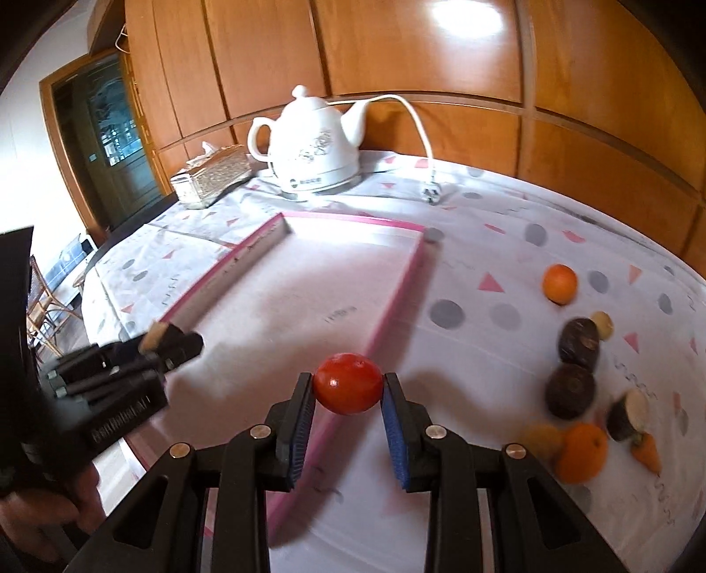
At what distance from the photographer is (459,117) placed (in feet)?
1.151

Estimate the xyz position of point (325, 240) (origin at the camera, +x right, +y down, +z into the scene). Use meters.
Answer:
(-0.025, -0.078, 0.314)

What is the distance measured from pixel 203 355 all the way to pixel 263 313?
2.69 inches

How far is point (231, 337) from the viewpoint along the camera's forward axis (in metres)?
0.225

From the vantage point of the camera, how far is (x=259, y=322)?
233mm

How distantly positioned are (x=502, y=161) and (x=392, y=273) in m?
0.330

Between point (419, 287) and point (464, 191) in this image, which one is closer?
point (419, 287)

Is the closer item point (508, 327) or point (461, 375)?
point (461, 375)

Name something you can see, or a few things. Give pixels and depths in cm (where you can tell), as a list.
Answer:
- cut chunk [627,414]
- carrot [647,452]
- red tomato [349,389]: 10.9 cm

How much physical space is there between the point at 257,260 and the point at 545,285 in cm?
31.5

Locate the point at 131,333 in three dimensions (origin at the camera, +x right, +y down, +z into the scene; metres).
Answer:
(-0.265, 0.032, 0.256)

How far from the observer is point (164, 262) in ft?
1.224

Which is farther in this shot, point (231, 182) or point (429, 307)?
point (231, 182)

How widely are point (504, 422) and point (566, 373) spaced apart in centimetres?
5.9

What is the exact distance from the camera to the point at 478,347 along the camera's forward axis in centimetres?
18.9

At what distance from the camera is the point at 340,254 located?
290mm

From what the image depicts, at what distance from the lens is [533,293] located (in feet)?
0.723

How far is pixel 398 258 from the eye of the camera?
270 millimetres
